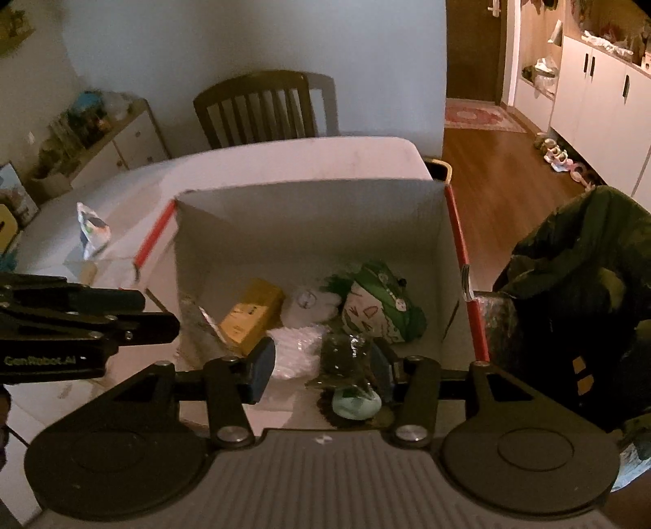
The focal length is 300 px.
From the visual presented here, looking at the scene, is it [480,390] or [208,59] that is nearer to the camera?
[480,390]

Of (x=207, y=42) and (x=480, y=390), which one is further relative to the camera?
(x=207, y=42)

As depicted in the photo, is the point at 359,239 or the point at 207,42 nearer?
the point at 359,239

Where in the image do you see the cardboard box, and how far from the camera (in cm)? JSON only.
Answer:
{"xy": [309, 228], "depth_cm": 30.6}

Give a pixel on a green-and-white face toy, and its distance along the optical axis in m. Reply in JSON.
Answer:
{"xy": [383, 313], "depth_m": 0.250}

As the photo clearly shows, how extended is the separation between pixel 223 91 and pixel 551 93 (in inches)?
90.53

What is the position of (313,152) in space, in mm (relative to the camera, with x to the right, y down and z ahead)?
(-16, -212, 510)

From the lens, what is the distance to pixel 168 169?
0.58m

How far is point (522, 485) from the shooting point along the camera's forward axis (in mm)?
35

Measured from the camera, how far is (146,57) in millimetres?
879

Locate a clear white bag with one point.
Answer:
[295, 350]

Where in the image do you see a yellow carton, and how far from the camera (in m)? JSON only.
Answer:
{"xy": [252, 315], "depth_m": 0.276}

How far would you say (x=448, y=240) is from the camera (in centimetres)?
23.7

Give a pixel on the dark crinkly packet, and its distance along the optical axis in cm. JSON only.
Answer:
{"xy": [346, 358], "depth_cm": 23.8}

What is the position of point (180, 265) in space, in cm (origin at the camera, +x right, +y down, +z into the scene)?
(-15.5, -0.7, 30.6)

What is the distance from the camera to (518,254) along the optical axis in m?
0.65

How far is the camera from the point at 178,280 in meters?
0.30

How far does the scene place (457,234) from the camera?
0.686ft

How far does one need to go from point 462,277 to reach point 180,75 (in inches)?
52.24

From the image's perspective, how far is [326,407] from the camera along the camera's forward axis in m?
0.24

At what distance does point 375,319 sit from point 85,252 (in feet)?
1.61

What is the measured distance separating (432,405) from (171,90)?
4.686 feet
